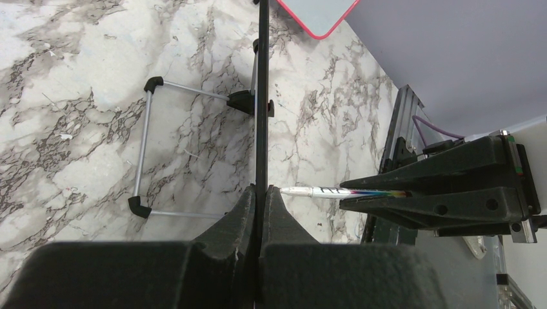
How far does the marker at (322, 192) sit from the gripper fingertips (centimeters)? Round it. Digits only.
11
